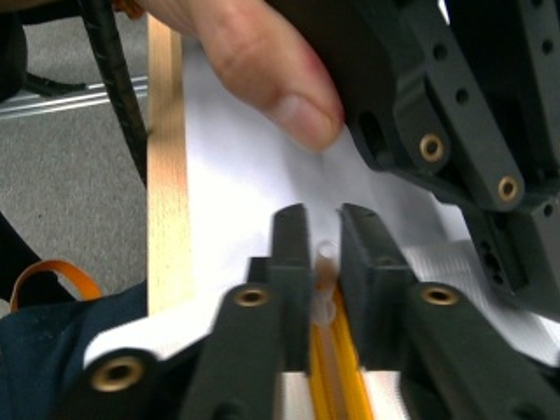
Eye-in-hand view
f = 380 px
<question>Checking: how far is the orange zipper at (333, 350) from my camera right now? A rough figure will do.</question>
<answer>~11 cm.</answer>
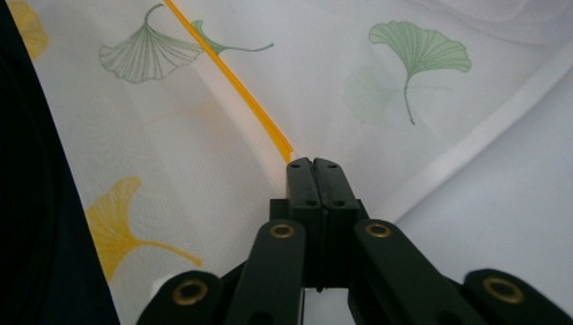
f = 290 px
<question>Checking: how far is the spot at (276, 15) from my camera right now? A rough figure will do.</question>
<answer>~21 cm.</answer>
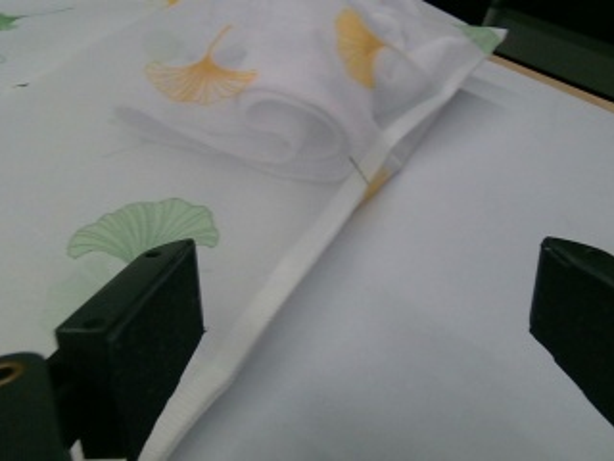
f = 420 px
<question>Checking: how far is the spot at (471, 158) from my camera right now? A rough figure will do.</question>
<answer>~27 cm.</answer>
